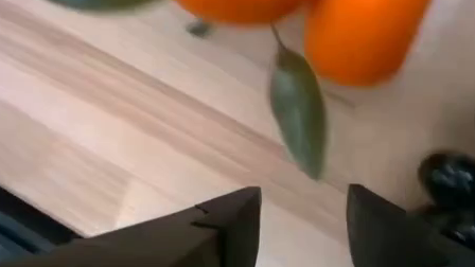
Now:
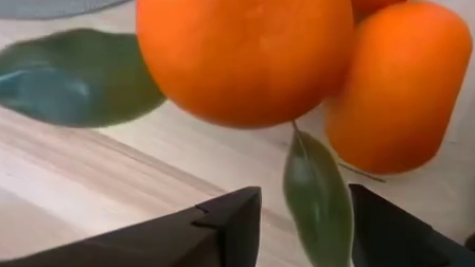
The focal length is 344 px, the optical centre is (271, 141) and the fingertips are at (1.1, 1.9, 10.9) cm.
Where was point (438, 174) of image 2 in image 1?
[405, 96]
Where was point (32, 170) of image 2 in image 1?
[24, 78]
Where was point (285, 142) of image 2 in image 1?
[267, 61]
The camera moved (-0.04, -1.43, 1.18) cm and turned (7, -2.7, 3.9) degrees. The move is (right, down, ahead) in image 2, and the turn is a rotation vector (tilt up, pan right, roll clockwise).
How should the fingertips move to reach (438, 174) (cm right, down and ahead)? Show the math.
Same point in image 1: (405, 96)
Lens distortion: small
Corrected for the turn = (405, 96) rotated by (-7, 2.7, -3.9) degrees = (421, 128)
Shift in y = 128 − 174 = -46 px
Pixels from centre = 128 − 141 = -13 px
Depth = (focal length × move down − pixels from centre × move ahead) ÷ shift = (344 × (-1.43) − (-13) × 1.18) ÷ (-46) = (-491.92 − (-15.34)) ÷ (-46) = -476.58 ÷ (-46) = 10.4 cm
Right of the camera = (x − centre x) × depth ÷ focal length = (438 − 271) × 10.4 ÷ 344 = 5.0 cm
Down from the camera = (y − centre y) × depth ÷ focal length = (174 − 141) × 10.4 ÷ 344 = 1.0 cm
Offset = (right, down, depth) − fingertips = (5.0, 1.0, 10.4) − (1.1, 1.9, 10.9) = (3.9, -0.9, -0.5) cm
Is that point where the fingertips would close? maybe
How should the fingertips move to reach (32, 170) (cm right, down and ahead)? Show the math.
Same point in image 1: (24, 78)
Lens distortion: small
Corrected for the turn = (24, 78) rotated by (-7, 2.7, -3.9) degrees = (48, 138)
Shift in y = 138 − 170 = -32 px
Pixels from centre = 138 − 141 = -3 px
Depth = (focal length × move down − pixels from centre × move ahead) ÷ shift = (344 × (-1.43) − (-3) × 1.18) ÷ (-32) = (-491.92 − (-3.54)) ÷ (-32) = -488.38 ÷ (-32) = 15.3 cm
Right of the camera = (x − centre x) × depth ÷ focal length = (32 − 271) × 15.3 ÷ 344 = -10.6 cm
Down from the camera = (y − centre y) × depth ÷ focal length = (170 − 141) × 15.3 ÷ 344 = 1.3 cm
Offset = (right, down, depth) − fingertips = (-10.6, 1.3, 15.3) − (1.1, 1.9, 10.9) = (-11.7, -0.6, 4.4) cm
Is that point where the fingertips would close? no
